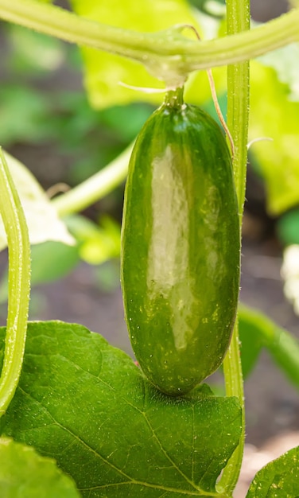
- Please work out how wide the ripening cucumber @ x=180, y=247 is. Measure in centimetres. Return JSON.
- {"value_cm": 4.2}
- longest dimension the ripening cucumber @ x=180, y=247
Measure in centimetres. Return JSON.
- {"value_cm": 11.3}
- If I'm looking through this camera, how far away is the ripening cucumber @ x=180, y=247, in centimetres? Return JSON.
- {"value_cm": 42.7}
